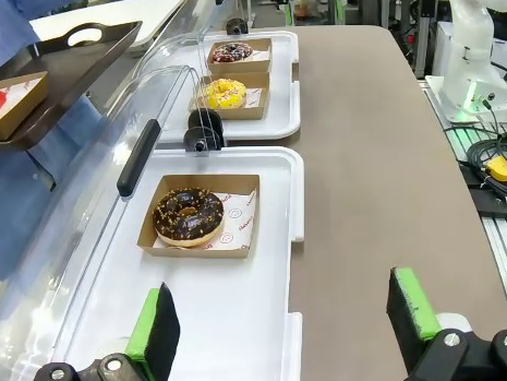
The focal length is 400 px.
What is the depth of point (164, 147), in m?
0.639
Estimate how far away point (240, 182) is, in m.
0.550
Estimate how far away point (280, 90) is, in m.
0.767
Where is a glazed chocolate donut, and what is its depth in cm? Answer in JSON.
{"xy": [186, 217], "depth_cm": 49.8}
